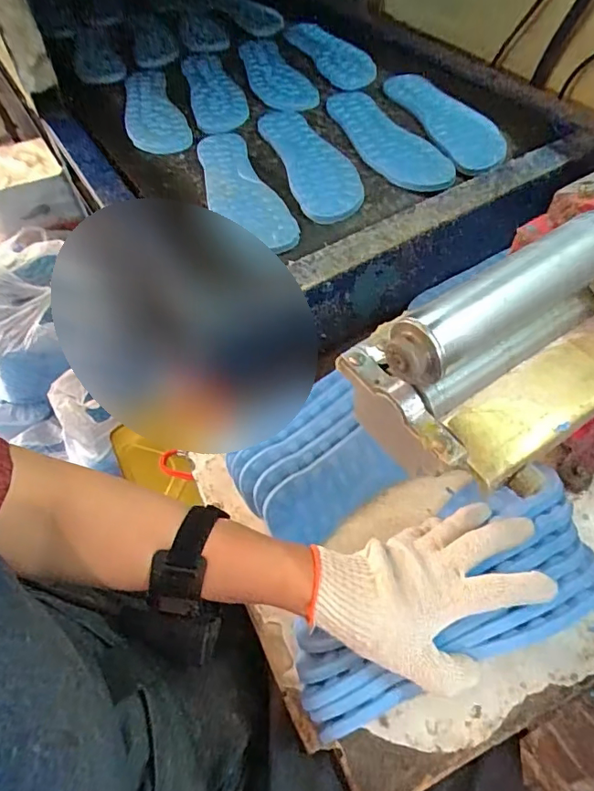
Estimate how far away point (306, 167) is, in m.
0.634
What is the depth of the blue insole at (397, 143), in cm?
67.3
